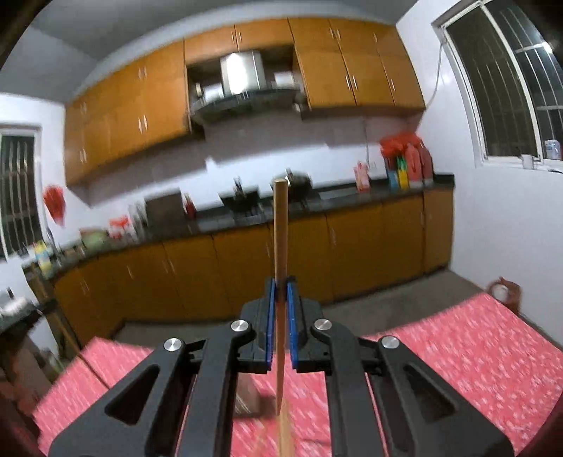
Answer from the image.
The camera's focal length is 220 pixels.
Q: From the camera, how far is the spot at pixel (440, 288)? Use a full sentence.
A: The distance between the lens and the spot at pixel (440, 288) is 1.34 meters.
Q: what is distance between the spot at pixel (153, 129) and the spot at pixel (337, 338)
Use a full sentence.
A: Measured in 3D, the distance from the spot at pixel (153, 129) to the spot at pixel (337, 338) is 1.85 meters.
Q: How far is the spot at pixel (126, 75) from where the picture was taken? Use a full sentence.
A: The spot at pixel (126, 75) sits 1.21 meters from the camera.
Q: How far is the spot at pixel (188, 233) beyond the spot at pixel (337, 338) as seen from the camera? Use a full sentence.
A: The depth of the spot at pixel (188, 233) exceeds that of the spot at pixel (337, 338) by 1.28 meters.
Q: Estimate the distance from the camera to the spot at pixel (153, 129). Use a full sentence.
A: The estimated depth of the spot at pixel (153, 129) from the camera is 1.37 meters.
Q: What's the range from the camera to the spot at pixel (330, 312)? Use a full sentence.
A: The depth at the spot at pixel (330, 312) is 1.45 meters.
Q: how far away is the spot at pixel (192, 298) from the camera in this shot
Use a full sentence.
A: The depth of the spot at pixel (192, 298) is 1.46 meters.
